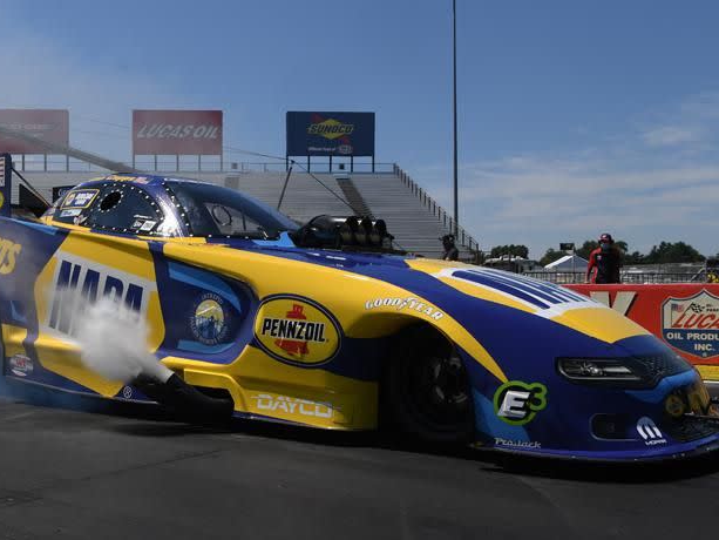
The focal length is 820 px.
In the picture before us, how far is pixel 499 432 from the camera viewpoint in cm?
386

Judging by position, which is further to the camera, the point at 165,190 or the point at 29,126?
the point at 29,126

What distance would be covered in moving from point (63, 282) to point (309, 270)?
84.1 inches

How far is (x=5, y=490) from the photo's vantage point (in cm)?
352

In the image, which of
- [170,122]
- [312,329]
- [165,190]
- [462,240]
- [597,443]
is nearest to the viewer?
[597,443]

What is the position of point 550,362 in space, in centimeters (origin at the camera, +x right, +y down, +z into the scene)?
(87, 42, 377)

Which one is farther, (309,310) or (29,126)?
(29,126)

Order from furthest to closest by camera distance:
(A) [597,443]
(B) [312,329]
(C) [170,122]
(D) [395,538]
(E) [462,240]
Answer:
1. (C) [170,122]
2. (E) [462,240]
3. (B) [312,329]
4. (A) [597,443]
5. (D) [395,538]

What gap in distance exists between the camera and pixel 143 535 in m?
2.94

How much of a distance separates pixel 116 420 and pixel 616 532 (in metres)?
3.33

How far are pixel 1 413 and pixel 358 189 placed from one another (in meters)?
37.1

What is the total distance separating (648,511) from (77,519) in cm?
223

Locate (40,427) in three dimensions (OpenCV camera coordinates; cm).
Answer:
(-195, 96, 497)

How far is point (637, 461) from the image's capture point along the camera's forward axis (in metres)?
3.67

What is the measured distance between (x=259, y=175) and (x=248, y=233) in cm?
3899

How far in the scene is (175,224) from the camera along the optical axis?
536 centimetres

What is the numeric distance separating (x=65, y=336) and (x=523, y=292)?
319 cm

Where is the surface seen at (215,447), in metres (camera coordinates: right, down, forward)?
(-0.78, 0.96, 4.40)

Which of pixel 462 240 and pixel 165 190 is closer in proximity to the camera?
pixel 165 190

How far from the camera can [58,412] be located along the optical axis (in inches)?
218

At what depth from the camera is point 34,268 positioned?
5.87m

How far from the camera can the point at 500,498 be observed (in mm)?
3455

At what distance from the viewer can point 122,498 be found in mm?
3414
